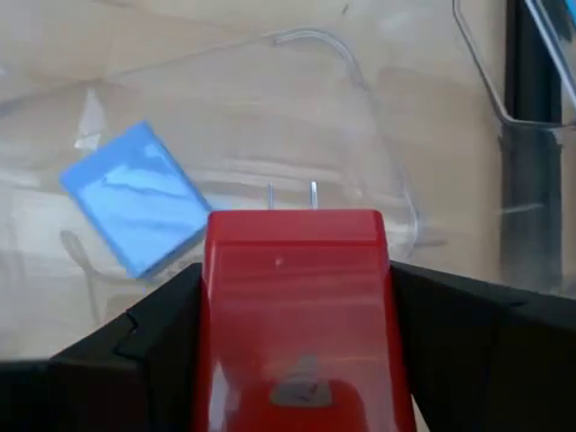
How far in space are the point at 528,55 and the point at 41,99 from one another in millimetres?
284

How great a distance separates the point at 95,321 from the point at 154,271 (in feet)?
0.15

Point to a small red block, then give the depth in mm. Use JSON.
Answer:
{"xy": [294, 318], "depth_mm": 84}

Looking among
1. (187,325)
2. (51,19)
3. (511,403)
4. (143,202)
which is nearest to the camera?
(511,403)

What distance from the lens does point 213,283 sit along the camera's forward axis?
0.285ft

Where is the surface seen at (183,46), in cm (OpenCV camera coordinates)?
(-5.8, -9.4, 21.2)

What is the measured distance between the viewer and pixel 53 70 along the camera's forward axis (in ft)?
0.64

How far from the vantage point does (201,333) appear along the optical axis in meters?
0.09

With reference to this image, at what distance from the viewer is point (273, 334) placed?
0.269 ft

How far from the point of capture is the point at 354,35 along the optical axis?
0.24 m

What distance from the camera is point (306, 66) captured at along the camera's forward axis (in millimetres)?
226

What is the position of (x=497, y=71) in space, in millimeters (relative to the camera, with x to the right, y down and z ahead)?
(131, -91, 253)

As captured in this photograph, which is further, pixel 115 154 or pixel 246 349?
pixel 115 154

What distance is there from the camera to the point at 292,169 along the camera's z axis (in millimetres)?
213

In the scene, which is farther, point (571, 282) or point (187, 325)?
point (571, 282)

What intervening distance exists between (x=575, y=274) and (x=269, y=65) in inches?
8.30

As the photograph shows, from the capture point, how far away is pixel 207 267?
0.295ft

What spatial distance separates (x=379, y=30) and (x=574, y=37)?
121 millimetres
